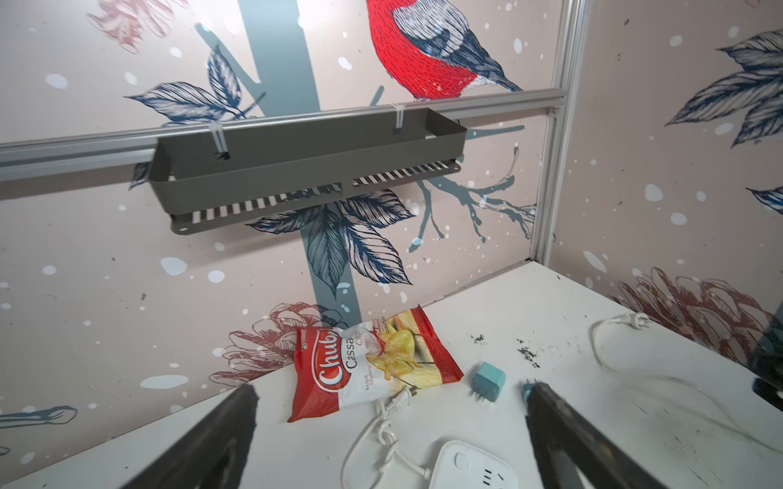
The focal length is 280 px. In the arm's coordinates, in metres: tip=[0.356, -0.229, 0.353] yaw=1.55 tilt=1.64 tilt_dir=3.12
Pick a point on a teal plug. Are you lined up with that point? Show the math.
Teal plug: at (487, 381)
Going straight down, the gripper lands: below the image
Error right in the image ≈ 0.140 m
Error up in the image ≈ 0.262 m
Image right, in the arm's axes = (cos(yaw), sin(yaw)) = (cos(1.55), sin(1.55)) = (0.021, 1.000)
Image up, in the arm's axes = (-sin(yaw), cos(yaw)) = (-1.000, 0.021)
Move = error right × image right + error up × image up = 0.140 × (0.021, 1.000) + 0.262 × (-1.000, 0.021) = (-0.259, 0.146) m
New position = tip + move = (0.356, -0.229) + (-0.259, 0.146) = (0.097, -0.083) m
Distance to move = √((-0.259)² + 0.146²) = 0.297 m
Lined up (within 0.02 m)? 0.297 ≥ 0.02, so no
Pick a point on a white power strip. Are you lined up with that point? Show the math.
White power strip: at (466, 467)
Going straight down, the gripper lands: below the image
Error right in the image ≈ 0.073 m
Error up in the image ≈ 0.146 m
Image right, in the arm's axes = (cos(yaw), sin(yaw)) = (cos(1.55), sin(1.55)) = (0.021, 1.000)
Image up, in the arm's axes = (-sin(yaw), cos(yaw)) = (-1.000, 0.021)
Move = error right × image right + error up × image up = 0.073 × (0.021, 1.000) + 0.146 × (-1.000, 0.021) = (-0.144, 0.076) m
New position = tip + move = (0.356, -0.229) + (-0.144, 0.076) = (0.212, -0.153) m
Distance to move = √((-0.144)² + 0.076²) = 0.163 m
Lined up (within 0.02 m)? 0.163 ≥ 0.02, so no
